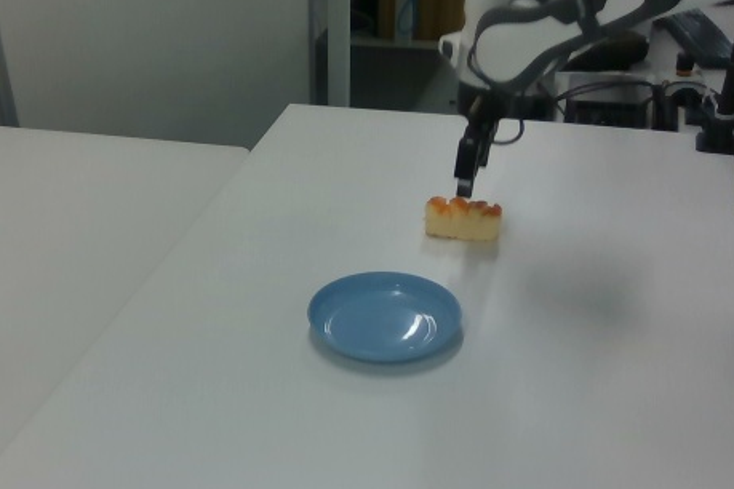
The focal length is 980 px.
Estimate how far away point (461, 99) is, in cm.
133.5
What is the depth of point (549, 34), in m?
1.093
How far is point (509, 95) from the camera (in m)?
1.315
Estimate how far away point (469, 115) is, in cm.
133.6
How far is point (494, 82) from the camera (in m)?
1.167
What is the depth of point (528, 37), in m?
1.109
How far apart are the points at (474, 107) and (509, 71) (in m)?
0.184
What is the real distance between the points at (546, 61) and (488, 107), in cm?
20.2
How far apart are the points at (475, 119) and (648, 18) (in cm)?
32.6
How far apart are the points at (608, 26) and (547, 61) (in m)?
0.082
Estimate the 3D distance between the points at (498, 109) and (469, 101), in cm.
4.0
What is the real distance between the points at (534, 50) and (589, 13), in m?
0.074
